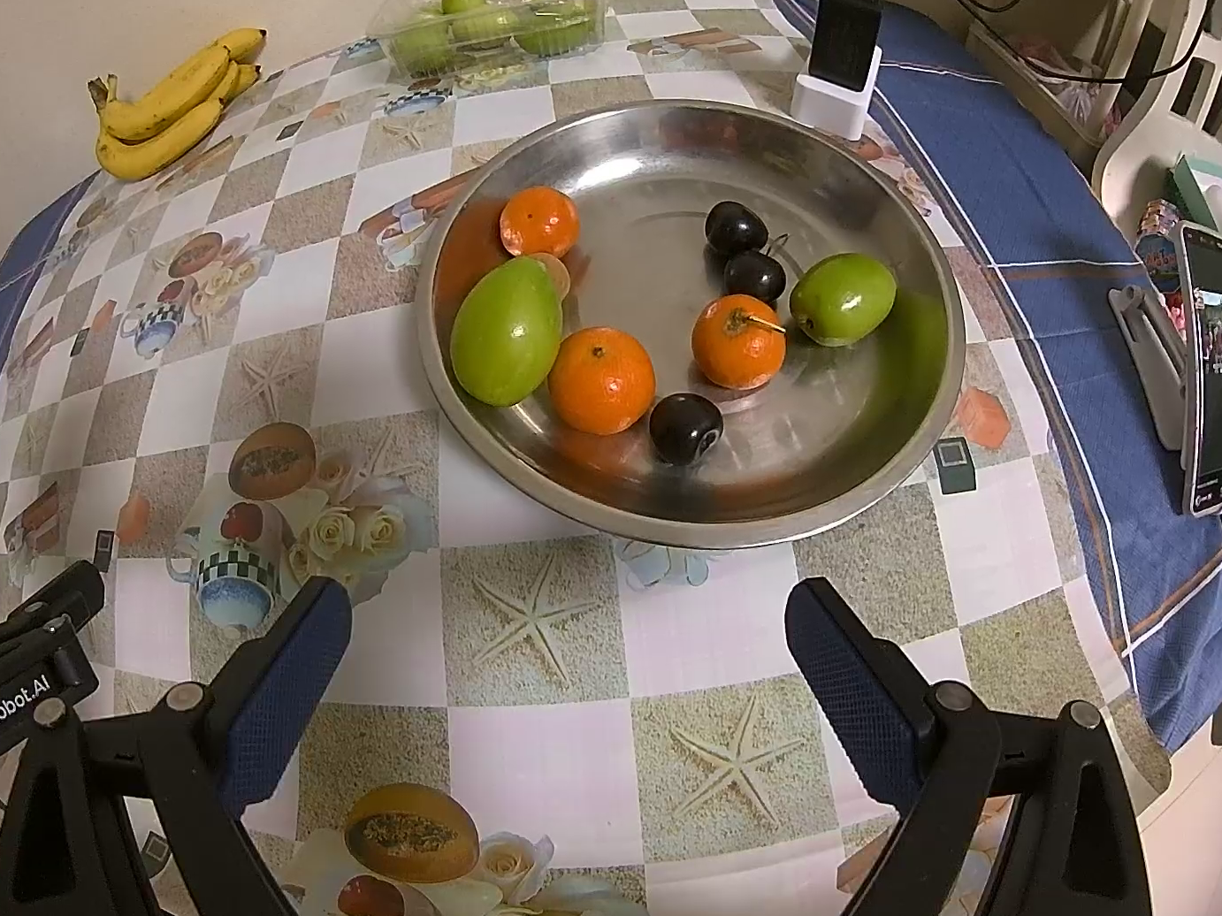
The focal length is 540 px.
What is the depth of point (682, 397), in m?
0.198
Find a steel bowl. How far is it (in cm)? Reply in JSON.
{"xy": [814, 446], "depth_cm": 20.3}
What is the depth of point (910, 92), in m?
0.296
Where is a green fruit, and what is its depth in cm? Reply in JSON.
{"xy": [505, 335], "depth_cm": 18.3}
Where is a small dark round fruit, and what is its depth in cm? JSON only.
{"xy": [687, 423], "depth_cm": 19.2}
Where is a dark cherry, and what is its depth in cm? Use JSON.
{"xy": [751, 270], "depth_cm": 21.7}
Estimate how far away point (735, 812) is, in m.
0.146
